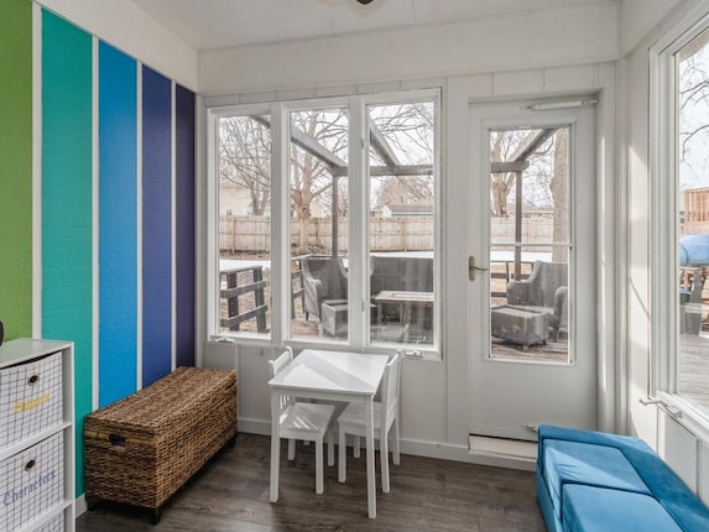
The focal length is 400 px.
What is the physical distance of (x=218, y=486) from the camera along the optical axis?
2.29 meters

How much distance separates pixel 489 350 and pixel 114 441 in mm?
2240

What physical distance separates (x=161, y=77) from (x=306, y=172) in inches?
43.4

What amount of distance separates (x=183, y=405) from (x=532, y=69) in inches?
112

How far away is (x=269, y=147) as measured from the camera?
116 inches

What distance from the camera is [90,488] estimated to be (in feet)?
6.85

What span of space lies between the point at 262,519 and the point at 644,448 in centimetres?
189

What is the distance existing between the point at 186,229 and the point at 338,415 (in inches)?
66.1

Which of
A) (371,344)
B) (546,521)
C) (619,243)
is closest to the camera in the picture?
(546,521)

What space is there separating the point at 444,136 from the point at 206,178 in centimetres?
174

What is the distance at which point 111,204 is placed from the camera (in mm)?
2279

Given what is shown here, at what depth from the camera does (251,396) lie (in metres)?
2.95

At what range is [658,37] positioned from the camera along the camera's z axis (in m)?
1.95

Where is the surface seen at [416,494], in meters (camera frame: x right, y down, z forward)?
(0.34, 1.26, 2.22)

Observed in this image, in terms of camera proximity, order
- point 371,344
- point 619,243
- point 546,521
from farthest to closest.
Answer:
point 371,344, point 619,243, point 546,521

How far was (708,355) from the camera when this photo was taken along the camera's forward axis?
1.68m

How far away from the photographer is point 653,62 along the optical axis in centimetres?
199

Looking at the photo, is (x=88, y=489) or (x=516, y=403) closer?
(x=88, y=489)

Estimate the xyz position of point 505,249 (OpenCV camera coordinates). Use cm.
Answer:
(100, -11, 266)

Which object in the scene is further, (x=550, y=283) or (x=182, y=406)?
(x=550, y=283)

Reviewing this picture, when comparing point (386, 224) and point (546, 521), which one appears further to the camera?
point (386, 224)

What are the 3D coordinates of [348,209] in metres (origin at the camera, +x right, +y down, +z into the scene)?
(-0.04, -0.39, 2.78)

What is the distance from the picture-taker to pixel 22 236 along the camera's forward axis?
1.82 meters
